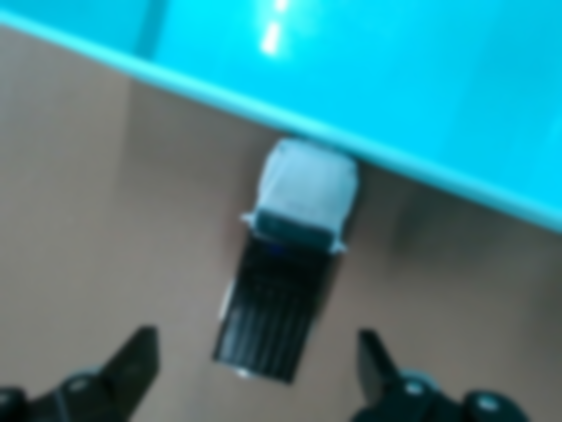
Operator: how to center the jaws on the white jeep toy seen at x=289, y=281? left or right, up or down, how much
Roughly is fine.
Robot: 14mm to the right and 25mm up
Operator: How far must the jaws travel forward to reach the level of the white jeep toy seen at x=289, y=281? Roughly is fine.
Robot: Approx. 7mm
